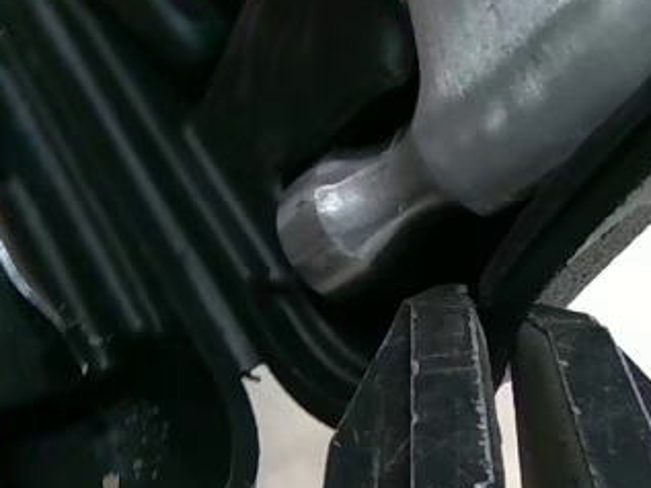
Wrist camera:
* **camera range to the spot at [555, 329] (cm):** 8.8
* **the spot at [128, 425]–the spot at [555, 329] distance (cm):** 7.2
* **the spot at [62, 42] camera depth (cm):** 16.3
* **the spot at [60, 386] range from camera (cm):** 12.9
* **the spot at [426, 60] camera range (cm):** 10.8
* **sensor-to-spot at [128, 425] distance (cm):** 13.0
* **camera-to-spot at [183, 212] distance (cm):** 14.7
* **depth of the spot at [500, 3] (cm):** 9.8
